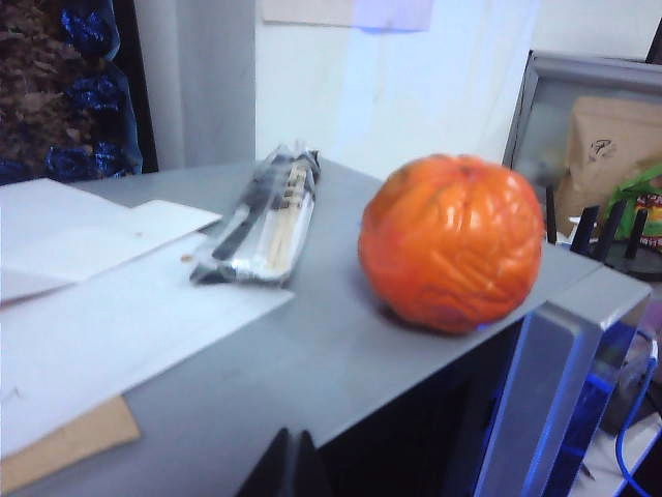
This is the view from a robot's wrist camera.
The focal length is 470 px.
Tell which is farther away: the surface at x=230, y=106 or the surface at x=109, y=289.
the surface at x=230, y=106
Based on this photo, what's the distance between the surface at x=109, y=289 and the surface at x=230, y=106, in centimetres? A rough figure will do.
42 centimeters
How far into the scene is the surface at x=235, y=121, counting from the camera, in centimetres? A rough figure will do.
58 centimeters
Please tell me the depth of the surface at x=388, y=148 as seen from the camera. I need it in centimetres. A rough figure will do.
72 centimeters
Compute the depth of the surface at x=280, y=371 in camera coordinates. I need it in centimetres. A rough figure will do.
17 centimeters
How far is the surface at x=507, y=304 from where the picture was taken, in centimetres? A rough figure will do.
18 centimeters
